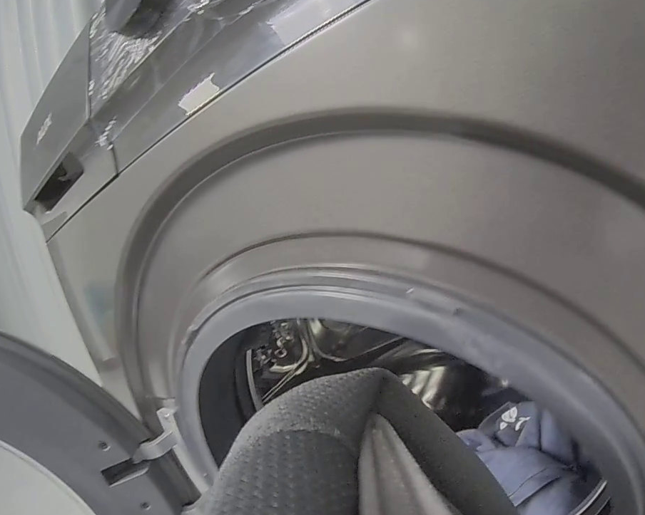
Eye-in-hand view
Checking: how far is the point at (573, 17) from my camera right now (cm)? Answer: 8.3 centimeters
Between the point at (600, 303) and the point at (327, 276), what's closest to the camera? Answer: The point at (600, 303)
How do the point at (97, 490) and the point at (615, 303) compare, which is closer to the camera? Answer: The point at (615, 303)
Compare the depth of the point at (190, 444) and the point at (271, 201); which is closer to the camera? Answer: The point at (271, 201)
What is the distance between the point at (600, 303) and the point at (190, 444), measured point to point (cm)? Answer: 32.0 centimeters
